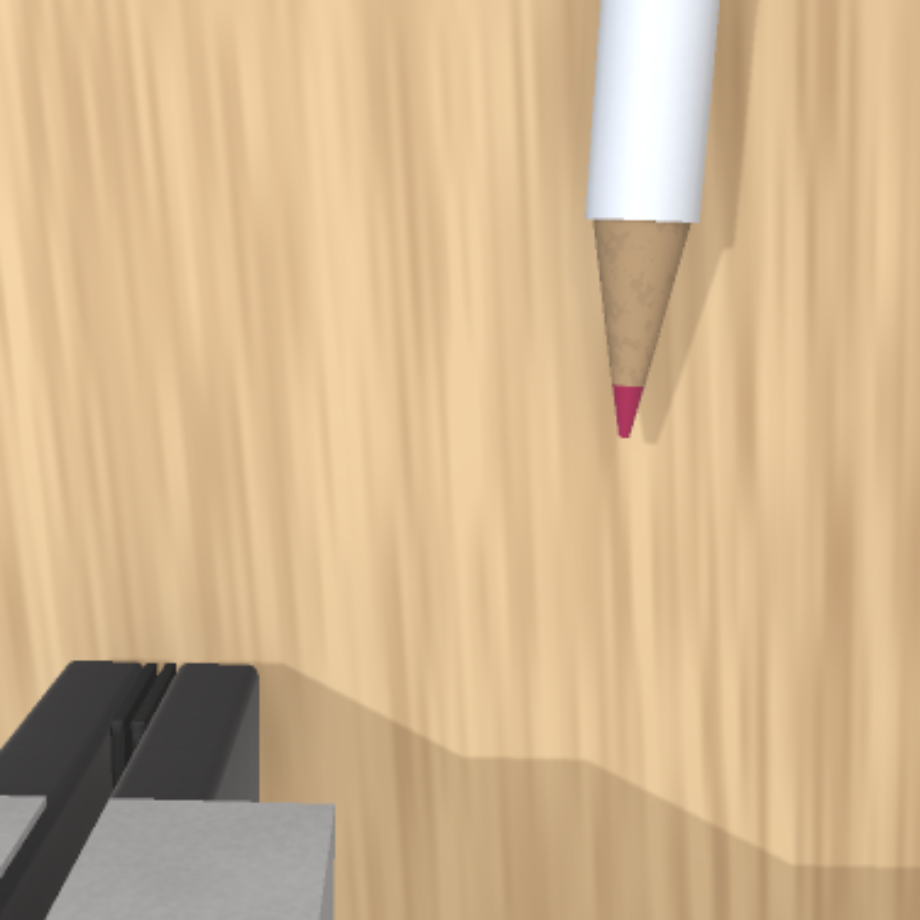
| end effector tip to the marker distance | 8.7 cm |
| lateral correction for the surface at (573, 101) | Right 4.6 cm |
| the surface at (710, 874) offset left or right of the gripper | Right 6.6 cm |
